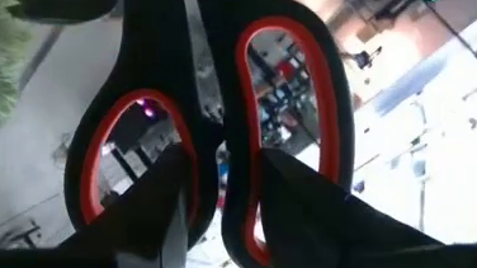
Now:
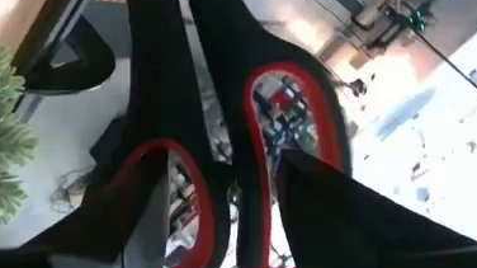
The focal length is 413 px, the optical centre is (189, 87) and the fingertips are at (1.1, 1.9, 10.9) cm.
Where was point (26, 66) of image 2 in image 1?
out of view
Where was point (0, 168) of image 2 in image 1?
out of view
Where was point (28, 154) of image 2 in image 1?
[22, 47]
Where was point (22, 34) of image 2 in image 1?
out of view
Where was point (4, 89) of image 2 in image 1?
out of view
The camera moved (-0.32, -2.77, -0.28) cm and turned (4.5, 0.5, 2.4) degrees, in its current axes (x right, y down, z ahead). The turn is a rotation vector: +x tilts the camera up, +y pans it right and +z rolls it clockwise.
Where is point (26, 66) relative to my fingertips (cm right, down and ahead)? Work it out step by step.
In image 1: out of view, so can't triangulate
Depth ≈ 33.4 cm
Right of the camera = (x − centre x) × depth / focal length = (26 − 189) × 33.4 / 413 = -13.2 cm
Down from the camera = (y − centre y) × depth / focal length = (66 − 87) × 33.4 / 413 = -1.7 cm
From the fingertips = (right, down, depth) − fingertips = (-13.2, -1.7, 33.4) − (1.1, 1.9, 10.9) = (-14.3, -3.6, 22.5) cm
Between the fingers? no
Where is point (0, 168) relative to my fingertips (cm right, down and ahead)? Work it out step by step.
In image 1: out of view, so can't triangulate
Depth ≈ 18.2 cm
Right of the camera = (x − centre x) × depth / focal length = (0 − 189) × 18.2 / 413 = -8.3 cm
Down from the camera = (y − centre y) × depth / focal length = (168 − 87) × 18.2 / 413 = 3.6 cm
From the fingertips = (right, down, depth) − fingertips = (-8.3, 3.6, 18.2) − (1.1, 1.9, 10.9) = (-9.4, 1.7, 7.3) cm
Between the fingers? no
